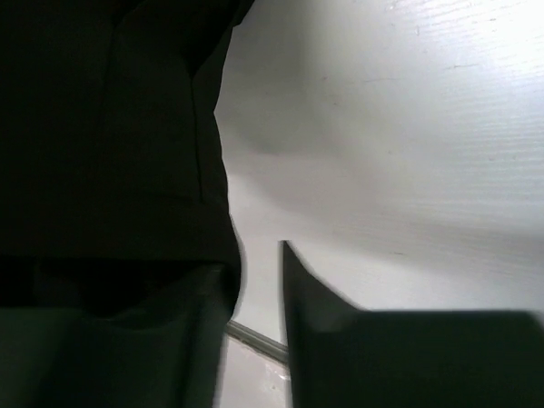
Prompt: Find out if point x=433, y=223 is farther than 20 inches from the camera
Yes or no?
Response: No.

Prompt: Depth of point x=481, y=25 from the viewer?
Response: ~7.8 inches.

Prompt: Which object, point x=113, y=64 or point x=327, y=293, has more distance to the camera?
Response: Point x=113, y=64.

